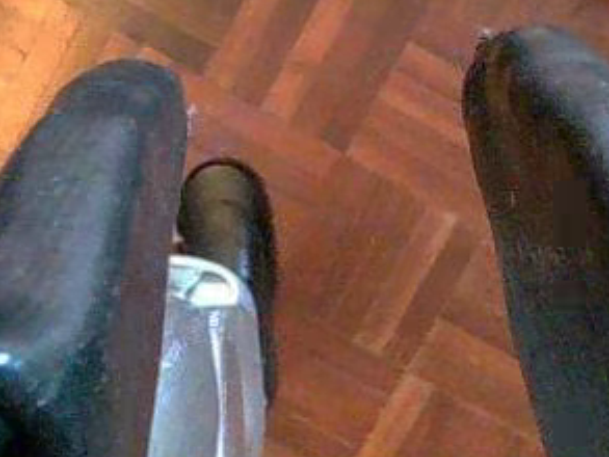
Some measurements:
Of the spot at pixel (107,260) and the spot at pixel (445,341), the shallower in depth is the spot at pixel (107,260).
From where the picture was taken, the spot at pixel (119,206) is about seven centimetres away.
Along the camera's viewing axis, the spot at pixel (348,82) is sixty-seven centimetres out.
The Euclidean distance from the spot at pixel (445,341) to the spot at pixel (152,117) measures sixty-five centimetres.
